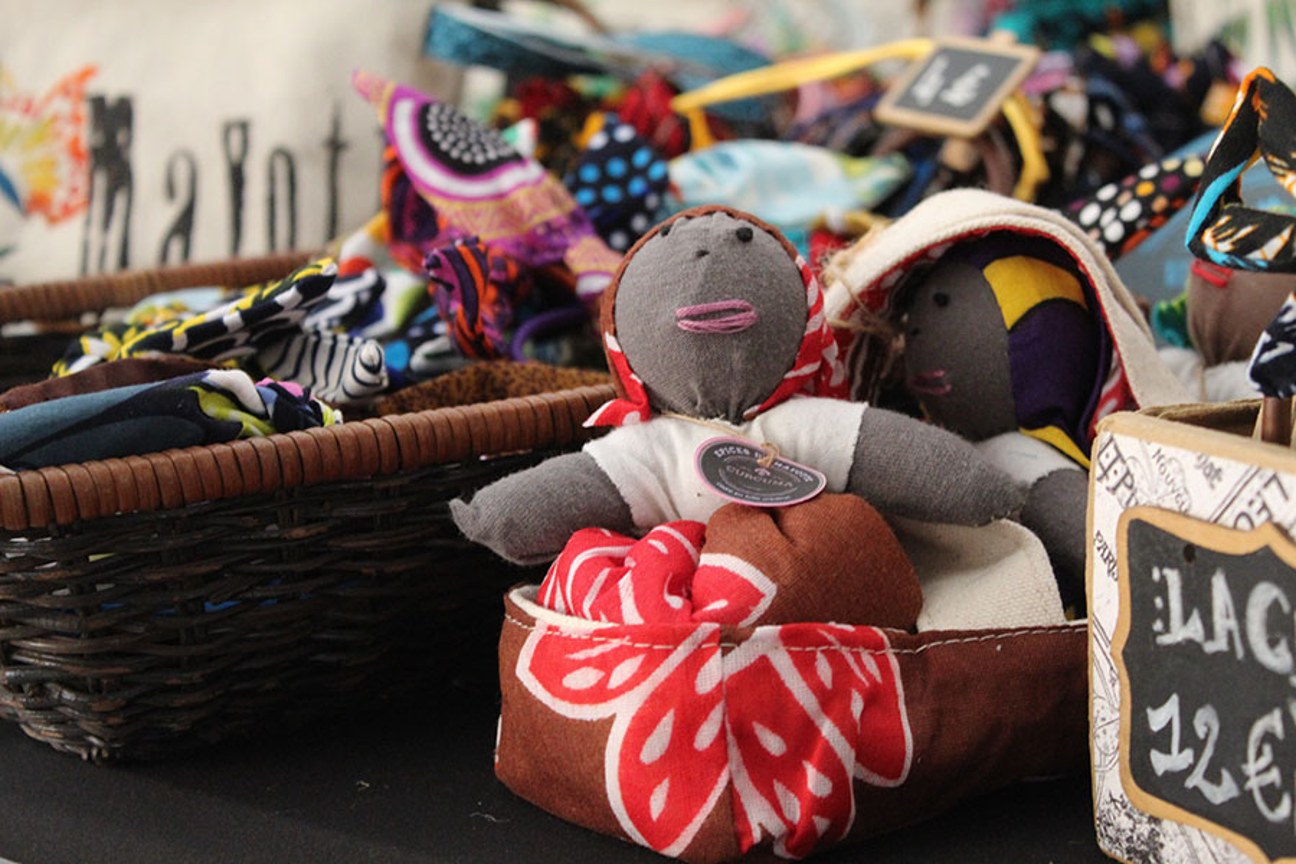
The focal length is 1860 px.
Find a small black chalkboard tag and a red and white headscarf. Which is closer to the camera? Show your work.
Small black chalkboard tag: pixel (956, 87), depth ≈ 83.0 cm
Red and white headscarf: pixel (798, 379), depth ≈ 57.7 cm
Depths: 57.7 < 83.0
Closer: red and white headscarf
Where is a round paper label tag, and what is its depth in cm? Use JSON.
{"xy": [752, 477], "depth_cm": 55.1}
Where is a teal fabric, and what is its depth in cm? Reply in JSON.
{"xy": [784, 180], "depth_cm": 82.4}
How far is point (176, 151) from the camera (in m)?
0.983
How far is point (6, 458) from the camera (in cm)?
53.8
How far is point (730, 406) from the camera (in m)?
0.569
